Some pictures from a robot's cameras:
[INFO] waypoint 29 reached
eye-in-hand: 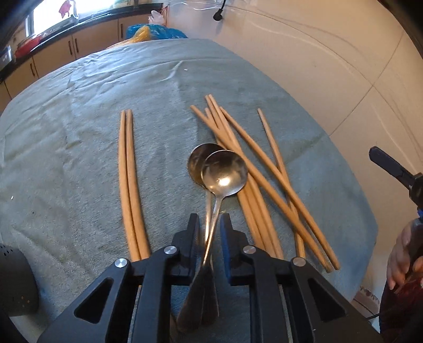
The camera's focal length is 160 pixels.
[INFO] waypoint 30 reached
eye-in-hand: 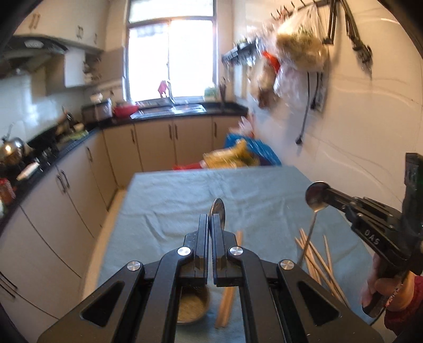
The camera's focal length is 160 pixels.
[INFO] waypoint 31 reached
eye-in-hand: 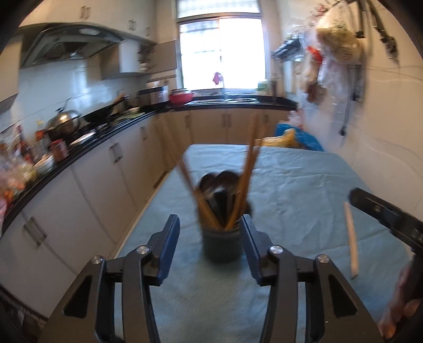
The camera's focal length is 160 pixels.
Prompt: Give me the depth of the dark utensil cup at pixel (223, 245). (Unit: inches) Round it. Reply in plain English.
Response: From the viewpoint of this photo, the dark utensil cup at pixel (223, 245) is 8 in away.

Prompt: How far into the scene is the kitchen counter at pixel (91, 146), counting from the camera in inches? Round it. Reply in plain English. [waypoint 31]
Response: The distance from the camera to the kitchen counter at pixel (91, 146) is 30 in.

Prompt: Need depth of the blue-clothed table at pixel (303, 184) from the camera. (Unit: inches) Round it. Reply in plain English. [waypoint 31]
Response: From where the picture was taken, the blue-clothed table at pixel (303, 184) is about 17 in away.

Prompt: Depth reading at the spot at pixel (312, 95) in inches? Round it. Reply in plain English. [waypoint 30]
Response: The estimated depth of the spot at pixel (312, 95) from the camera is 23 in.

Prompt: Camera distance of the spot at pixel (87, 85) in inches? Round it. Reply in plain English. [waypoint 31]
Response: The camera sees the spot at pixel (87, 85) at a depth of 41 in.

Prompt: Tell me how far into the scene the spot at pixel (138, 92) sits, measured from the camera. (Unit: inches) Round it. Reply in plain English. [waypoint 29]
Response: Looking through the camera, the spot at pixel (138, 92) is about 8 in away.

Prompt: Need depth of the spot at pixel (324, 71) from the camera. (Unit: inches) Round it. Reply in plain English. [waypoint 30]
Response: From the lens, the spot at pixel (324, 71) is about 18 in away.

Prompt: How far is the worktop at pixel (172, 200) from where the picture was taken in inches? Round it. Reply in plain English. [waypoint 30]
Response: Judging by eye, the worktop at pixel (172, 200) is 19 in from the camera.

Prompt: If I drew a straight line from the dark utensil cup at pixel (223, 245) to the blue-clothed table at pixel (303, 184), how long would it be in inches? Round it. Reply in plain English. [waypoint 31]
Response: The real-world distance between the dark utensil cup at pixel (223, 245) and the blue-clothed table at pixel (303, 184) is approximately 14 in.

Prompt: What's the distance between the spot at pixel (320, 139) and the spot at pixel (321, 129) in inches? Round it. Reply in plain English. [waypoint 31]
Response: A straight line from the spot at pixel (320, 139) to the spot at pixel (321, 129) would be 3 in long.

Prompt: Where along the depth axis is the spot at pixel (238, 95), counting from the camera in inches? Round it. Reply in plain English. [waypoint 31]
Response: The spot at pixel (238, 95) lies at roughly 72 in from the camera.

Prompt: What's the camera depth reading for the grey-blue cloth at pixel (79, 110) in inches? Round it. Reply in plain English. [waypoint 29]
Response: From the lens, the grey-blue cloth at pixel (79, 110) is about 6 in away.

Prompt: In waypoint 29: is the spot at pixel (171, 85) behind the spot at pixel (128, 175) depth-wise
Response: yes

